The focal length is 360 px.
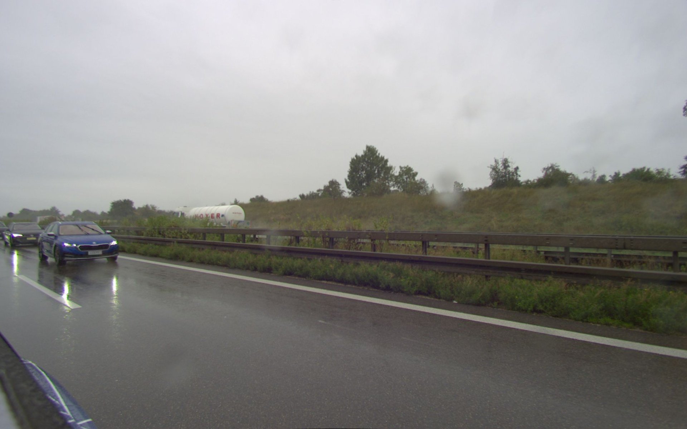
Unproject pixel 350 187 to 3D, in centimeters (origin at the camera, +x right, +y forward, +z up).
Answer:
(221, 6437, 460)

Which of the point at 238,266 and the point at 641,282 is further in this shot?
the point at 238,266

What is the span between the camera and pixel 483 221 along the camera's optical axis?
31723mm

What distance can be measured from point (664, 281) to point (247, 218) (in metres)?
32.8

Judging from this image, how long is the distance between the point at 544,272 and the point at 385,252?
3.27 meters

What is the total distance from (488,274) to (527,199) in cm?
3083

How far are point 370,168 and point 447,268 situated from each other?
58121mm

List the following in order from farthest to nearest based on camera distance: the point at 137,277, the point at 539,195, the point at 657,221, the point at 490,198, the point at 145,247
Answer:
the point at 490,198
the point at 539,195
the point at 657,221
the point at 145,247
the point at 137,277

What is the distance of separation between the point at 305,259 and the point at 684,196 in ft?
99.2

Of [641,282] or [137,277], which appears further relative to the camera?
[137,277]

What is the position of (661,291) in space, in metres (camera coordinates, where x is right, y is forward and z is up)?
(4.31, 4.76, -1.01)

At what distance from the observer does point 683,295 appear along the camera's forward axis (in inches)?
180

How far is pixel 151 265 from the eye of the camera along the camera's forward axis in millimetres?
11996

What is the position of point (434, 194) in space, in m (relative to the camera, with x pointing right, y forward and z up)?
(11.31, 41.80, 2.17)

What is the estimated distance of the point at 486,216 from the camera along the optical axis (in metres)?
32.4

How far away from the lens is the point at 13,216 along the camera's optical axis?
52696 mm

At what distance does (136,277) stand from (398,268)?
698cm

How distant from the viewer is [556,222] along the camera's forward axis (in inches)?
1068

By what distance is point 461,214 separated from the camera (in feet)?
114

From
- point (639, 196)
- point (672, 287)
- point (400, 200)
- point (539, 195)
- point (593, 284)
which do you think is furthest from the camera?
point (400, 200)

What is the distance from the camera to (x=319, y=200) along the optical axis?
2252 inches

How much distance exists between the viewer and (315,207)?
52.2m
